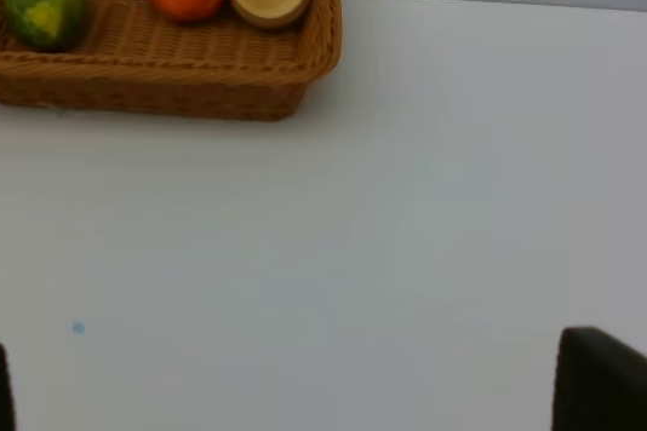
How much reach is still needed along the approach axis to get level with the tan basket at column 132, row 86, in centimeters?
39.8 centimetres
Before grasping the tan basket, does the gripper need to go left?
yes
